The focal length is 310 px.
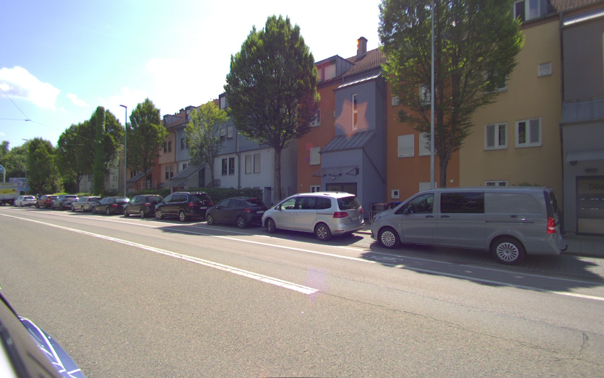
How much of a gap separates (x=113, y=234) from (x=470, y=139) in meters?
16.6

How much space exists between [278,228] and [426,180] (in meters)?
9.10

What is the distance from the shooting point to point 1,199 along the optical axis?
153 ft

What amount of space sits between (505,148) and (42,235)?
64.0ft

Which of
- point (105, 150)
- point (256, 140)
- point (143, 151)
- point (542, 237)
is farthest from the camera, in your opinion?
point (105, 150)

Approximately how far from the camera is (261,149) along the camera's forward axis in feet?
82.1

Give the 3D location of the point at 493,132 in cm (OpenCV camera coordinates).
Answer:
(950, -263, 1520)

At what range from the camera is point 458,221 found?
8.53 m

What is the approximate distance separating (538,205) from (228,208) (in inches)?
490

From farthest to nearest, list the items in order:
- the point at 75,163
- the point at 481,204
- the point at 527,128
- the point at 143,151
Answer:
the point at 75,163, the point at 143,151, the point at 527,128, the point at 481,204

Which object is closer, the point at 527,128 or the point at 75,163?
the point at 527,128

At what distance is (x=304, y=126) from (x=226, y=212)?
23.4ft

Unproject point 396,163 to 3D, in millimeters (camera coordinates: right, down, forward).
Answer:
(5823, -1356, 18390)

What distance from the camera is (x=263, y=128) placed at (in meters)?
20.1

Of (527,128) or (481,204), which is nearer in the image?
(481,204)

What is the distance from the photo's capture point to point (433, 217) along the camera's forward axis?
29.5 ft

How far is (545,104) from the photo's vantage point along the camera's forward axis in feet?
45.2

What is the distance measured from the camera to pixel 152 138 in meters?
31.8

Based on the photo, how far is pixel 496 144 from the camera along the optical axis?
1505cm

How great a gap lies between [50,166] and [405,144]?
52725 mm

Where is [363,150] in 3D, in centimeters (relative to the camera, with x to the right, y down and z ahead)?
(363, -197, 1716)

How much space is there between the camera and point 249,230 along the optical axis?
14.9 m

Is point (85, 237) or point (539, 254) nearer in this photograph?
point (539, 254)
